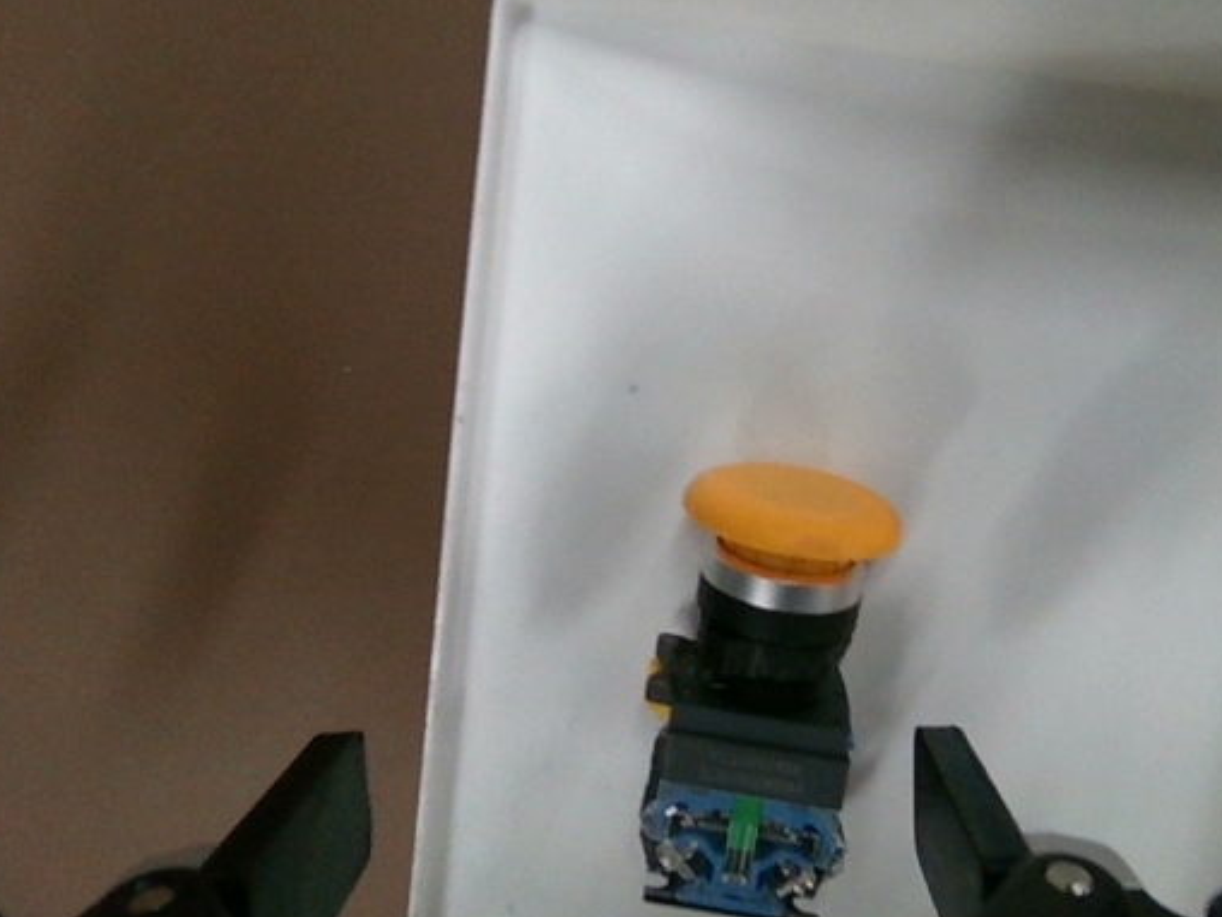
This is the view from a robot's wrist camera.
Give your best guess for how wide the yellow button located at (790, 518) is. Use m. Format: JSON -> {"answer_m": 0.022}
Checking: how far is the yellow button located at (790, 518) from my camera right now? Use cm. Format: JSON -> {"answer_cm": 18.1}
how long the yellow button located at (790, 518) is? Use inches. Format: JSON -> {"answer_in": 1.7}
